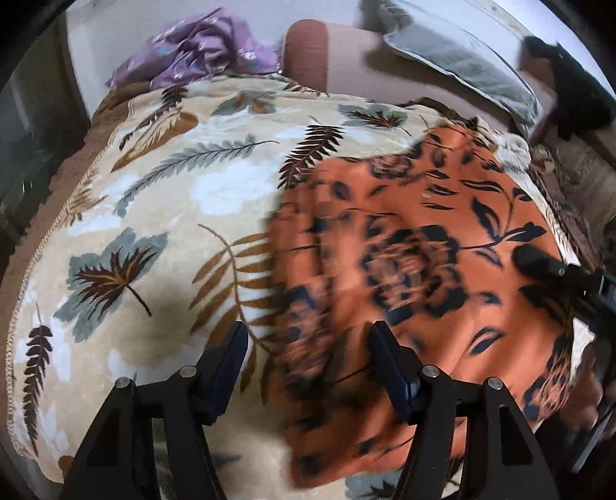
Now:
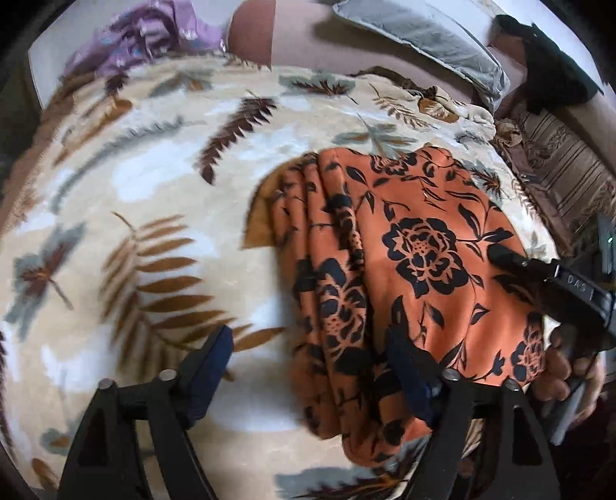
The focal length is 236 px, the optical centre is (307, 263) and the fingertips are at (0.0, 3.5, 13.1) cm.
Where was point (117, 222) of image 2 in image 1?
[205, 235]
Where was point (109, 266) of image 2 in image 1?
[202, 278]
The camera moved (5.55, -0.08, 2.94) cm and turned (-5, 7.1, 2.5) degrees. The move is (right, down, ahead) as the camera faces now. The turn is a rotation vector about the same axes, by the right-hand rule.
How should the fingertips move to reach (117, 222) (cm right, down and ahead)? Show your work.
In image 1: (205, 235)
Lens distortion: too large to triangulate
Depth by eye ≈ 17.5 cm
Right of the camera ≈ -18.8 cm
Down from the camera ≈ -4.0 cm
Offset = (right, down, depth) − fingertips = (-18.8, -4.0, 17.5) − (0.0, 3.5, 13.1) = (-18.8, -7.5, 4.4) cm
Between the fingers? no
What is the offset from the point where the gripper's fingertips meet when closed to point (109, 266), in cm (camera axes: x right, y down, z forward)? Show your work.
In image 1: (202, 278)
Lens distortion: too large to triangulate
Depth by eye ≈ 15.6 cm
Right of the camera ≈ -17.6 cm
Down from the camera ≈ 0.3 cm
Offset = (right, down, depth) − fingertips = (-17.6, 0.3, 15.6) − (0.0, 3.5, 13.1) = (-17.6, -3.2, 2.5) cm
Between the fingers? no
